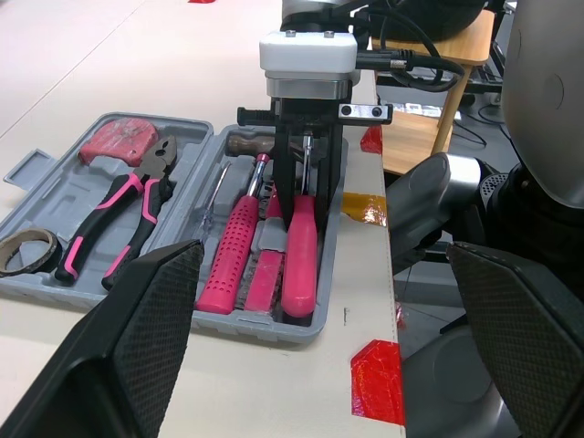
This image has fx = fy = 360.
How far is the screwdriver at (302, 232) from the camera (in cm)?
23.7
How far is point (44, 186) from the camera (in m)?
0.306
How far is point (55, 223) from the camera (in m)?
0.286
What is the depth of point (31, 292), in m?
0.239
